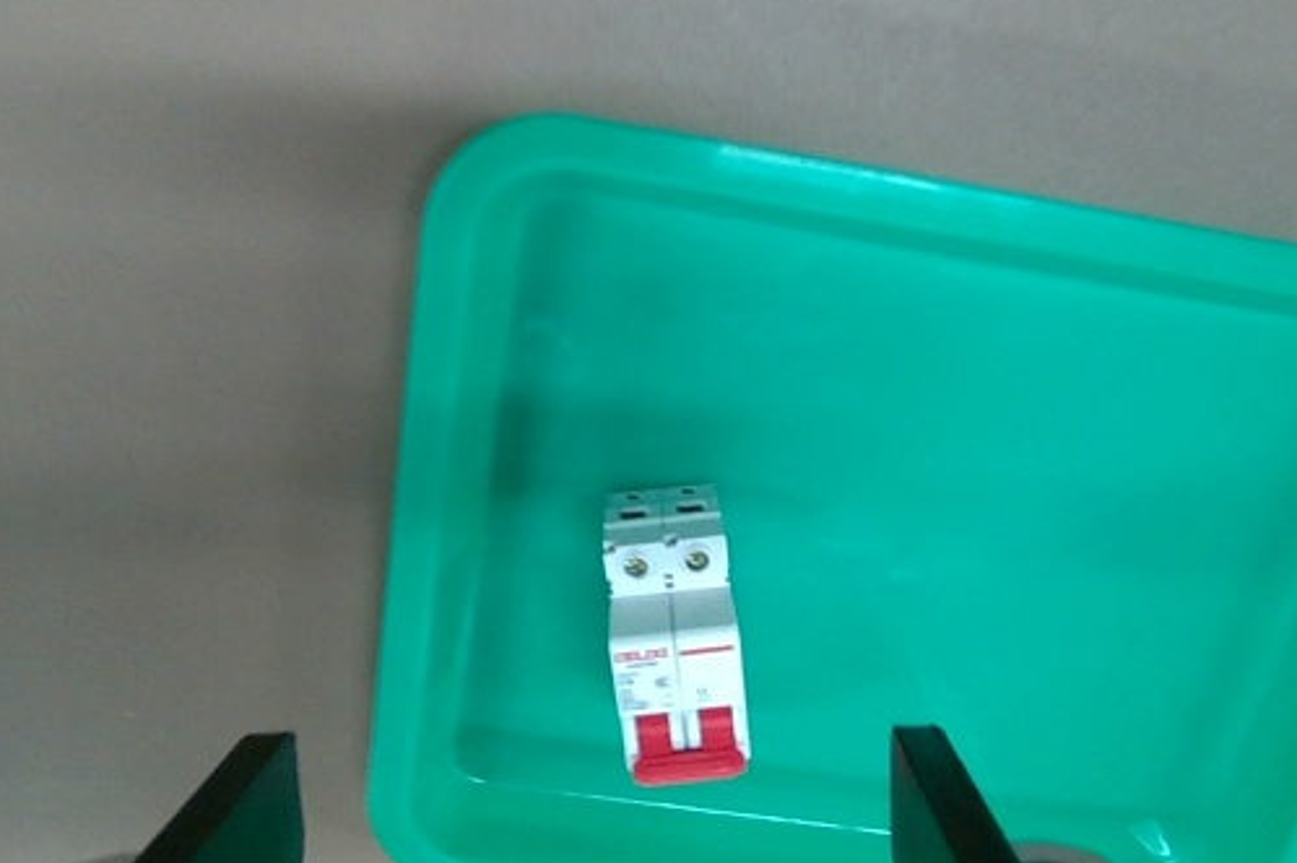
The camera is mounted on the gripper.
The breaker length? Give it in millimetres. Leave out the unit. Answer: 88
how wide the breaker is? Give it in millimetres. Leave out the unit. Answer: 35
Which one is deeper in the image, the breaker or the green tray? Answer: green tray
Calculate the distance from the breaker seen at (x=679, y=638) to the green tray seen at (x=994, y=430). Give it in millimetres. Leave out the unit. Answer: 125
